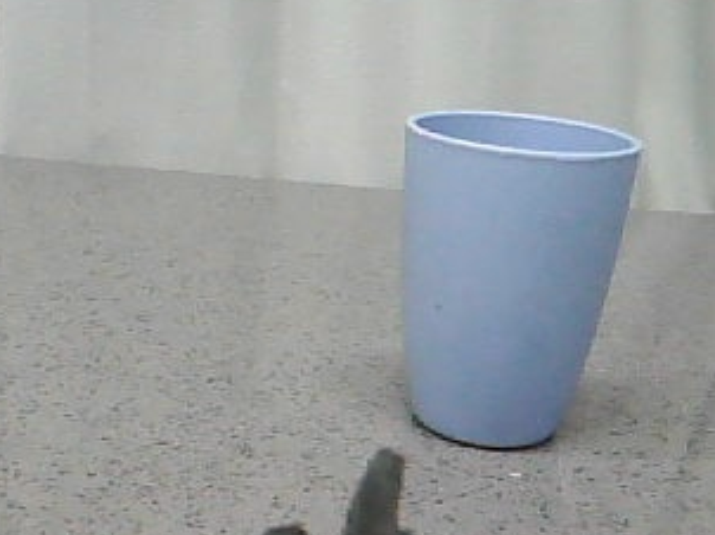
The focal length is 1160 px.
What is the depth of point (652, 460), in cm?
40.4
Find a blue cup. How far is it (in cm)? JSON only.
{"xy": [519, 200], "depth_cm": 35.7}
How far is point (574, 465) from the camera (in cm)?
39.7
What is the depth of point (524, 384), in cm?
38.8
